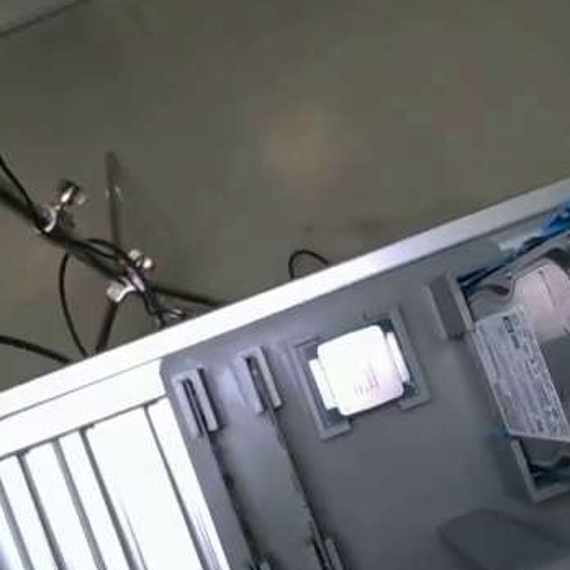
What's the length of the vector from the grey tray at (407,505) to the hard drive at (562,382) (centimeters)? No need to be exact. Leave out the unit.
13
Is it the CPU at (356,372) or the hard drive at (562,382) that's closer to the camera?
hard drive
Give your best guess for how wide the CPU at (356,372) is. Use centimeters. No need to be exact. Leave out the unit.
5
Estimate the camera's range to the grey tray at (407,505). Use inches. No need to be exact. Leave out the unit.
14
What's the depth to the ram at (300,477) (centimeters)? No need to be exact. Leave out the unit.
36
